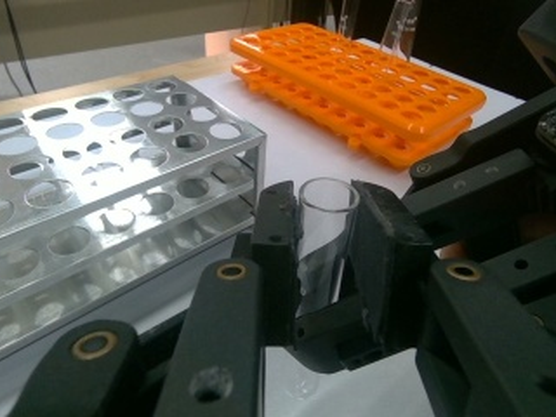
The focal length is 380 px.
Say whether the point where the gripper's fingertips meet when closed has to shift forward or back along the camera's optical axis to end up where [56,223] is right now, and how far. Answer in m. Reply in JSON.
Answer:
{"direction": "forward", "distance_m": 0.046}

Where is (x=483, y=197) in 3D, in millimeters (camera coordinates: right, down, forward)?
(64, -4, 115)

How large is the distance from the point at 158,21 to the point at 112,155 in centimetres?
149.7

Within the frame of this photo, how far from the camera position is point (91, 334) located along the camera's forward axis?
6.1 centimetres

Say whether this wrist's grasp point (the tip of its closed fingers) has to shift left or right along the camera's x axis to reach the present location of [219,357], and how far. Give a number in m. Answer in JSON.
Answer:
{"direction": "left", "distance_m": 0.020}

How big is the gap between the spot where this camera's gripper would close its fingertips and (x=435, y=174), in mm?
49

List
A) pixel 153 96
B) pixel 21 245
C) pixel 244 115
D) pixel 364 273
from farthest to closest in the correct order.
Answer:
pixel 244 115 > pixel 153 96 > pixel 21 245 > pixel 364 273

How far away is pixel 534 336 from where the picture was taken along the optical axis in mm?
54

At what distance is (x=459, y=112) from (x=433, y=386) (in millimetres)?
297

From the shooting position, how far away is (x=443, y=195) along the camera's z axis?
11.9 centimetres

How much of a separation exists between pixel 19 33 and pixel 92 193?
1414 mm

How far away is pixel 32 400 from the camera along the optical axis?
4.9cm

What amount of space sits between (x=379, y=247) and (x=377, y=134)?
27.1cm

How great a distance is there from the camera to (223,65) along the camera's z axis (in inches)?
20.47

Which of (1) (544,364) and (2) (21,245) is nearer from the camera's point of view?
(1) (544,364)

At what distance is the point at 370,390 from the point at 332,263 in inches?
4.54

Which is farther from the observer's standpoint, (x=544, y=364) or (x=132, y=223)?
(x=132, y=223)

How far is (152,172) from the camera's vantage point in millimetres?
182

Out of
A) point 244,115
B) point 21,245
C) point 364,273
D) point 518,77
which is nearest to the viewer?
point 364,273

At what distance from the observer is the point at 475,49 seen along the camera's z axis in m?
1.00

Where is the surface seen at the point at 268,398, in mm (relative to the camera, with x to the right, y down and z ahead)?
(-4, 90, 177)

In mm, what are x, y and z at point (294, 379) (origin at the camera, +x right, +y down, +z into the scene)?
(8, 84, 185)

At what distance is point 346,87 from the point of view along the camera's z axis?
1.120ft

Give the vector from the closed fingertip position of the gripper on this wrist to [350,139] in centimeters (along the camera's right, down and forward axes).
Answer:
(5.1, -6.2, 21.6)

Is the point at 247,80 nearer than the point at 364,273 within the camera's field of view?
No

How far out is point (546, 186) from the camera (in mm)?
109

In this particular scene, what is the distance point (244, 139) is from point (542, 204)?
0.468 ft
